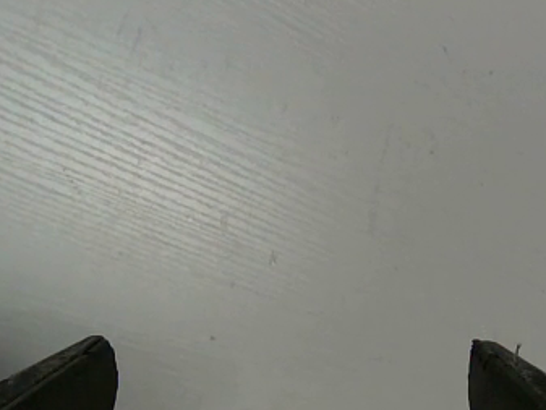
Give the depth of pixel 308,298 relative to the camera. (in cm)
34.5cm
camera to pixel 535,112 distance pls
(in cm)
41.7cm
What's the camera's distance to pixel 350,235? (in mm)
357mm
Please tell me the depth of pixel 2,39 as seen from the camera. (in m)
0.287m
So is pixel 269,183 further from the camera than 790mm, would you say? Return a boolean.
false
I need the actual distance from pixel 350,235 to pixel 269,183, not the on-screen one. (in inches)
2.2in
